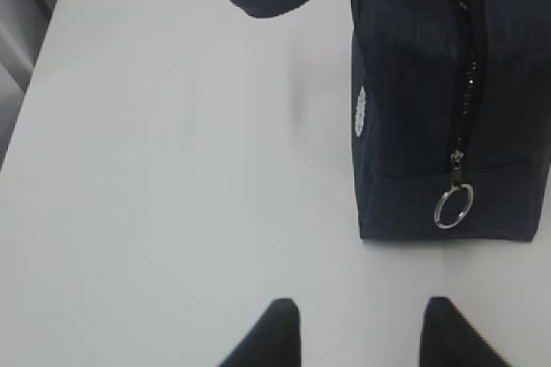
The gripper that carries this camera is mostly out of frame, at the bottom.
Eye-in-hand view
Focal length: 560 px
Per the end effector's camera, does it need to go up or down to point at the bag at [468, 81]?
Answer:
up
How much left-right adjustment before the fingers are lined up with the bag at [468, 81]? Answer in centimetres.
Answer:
right 5.6
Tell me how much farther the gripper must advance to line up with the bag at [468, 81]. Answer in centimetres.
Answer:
18.4
